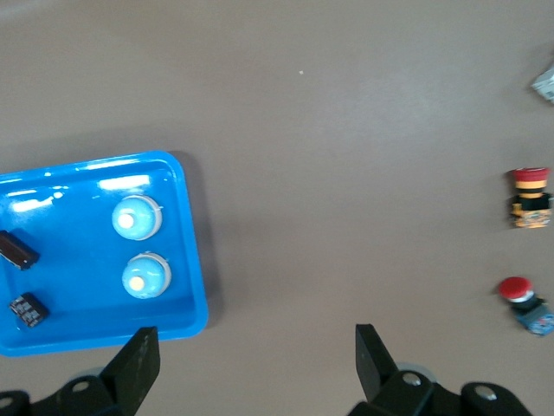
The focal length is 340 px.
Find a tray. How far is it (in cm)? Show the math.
Location: (78, 260)
Edges: (85, 161), (105, 345)
Apparent span = sqrt((105 - 85)**2 + (345 - 161)**2) = 185 px
Real span ~ 26.3 cm
Depth = focal length * real span / apparent span = 340 * 26.3 / 185 = 48.3 cm
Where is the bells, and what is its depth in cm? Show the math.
Location: (137, 217)
Edges: (112, 217), (161, 217)
Apparent span = 161 - 112 = 49 px
Real span ~ 6.3 cm
Depth = focal length * real span / apparent span = 340 * 6.3 / 49 = 43.7 cm
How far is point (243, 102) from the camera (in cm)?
45.8
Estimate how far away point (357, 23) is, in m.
0.438
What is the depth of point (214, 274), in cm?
49.0
